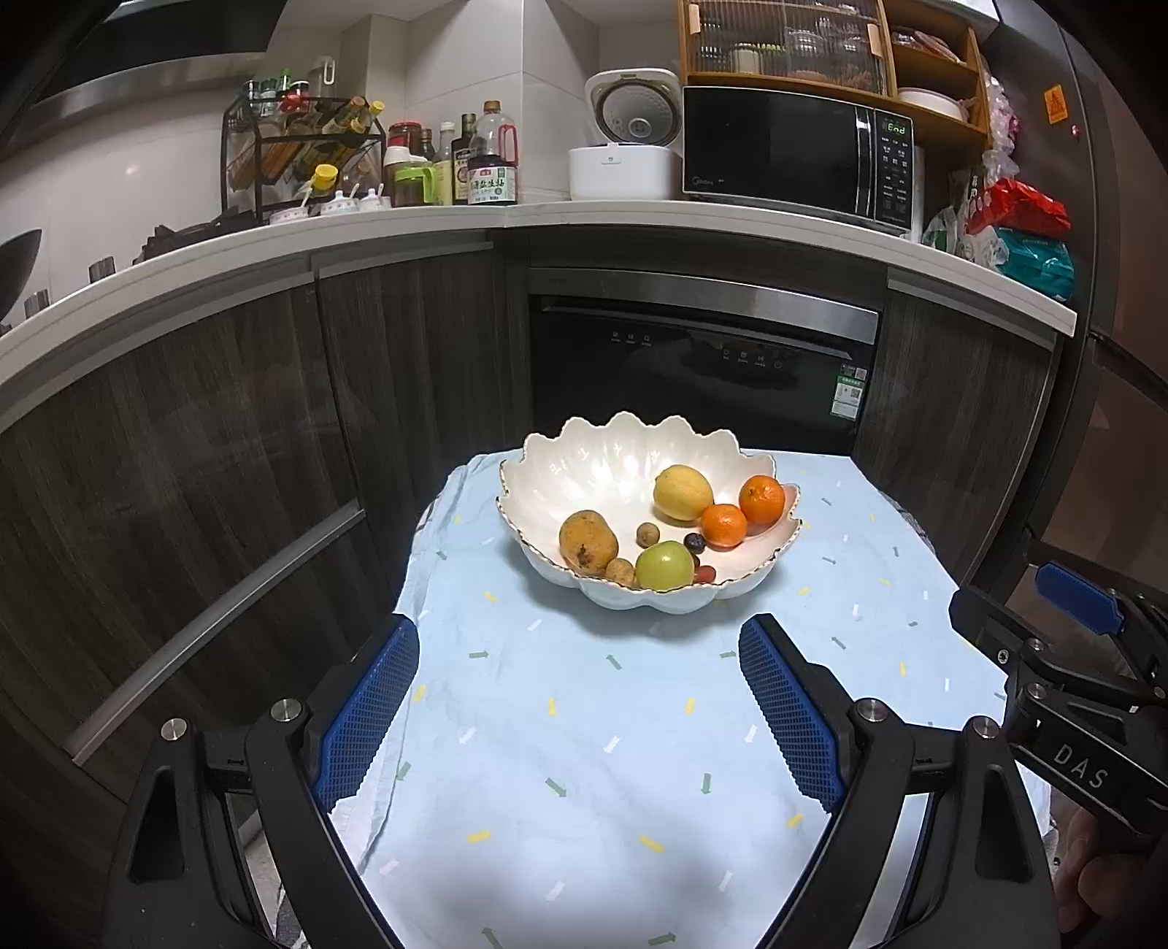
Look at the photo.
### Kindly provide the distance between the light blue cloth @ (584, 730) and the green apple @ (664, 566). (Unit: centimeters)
13.8 cm

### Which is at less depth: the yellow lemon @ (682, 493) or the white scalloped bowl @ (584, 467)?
the yellow lemon

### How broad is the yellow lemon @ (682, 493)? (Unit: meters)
0.057 m

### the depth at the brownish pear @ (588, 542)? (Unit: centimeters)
36.7 cm

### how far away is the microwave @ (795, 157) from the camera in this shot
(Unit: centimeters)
54.5 cm

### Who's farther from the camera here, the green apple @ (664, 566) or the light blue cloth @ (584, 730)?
the green apple

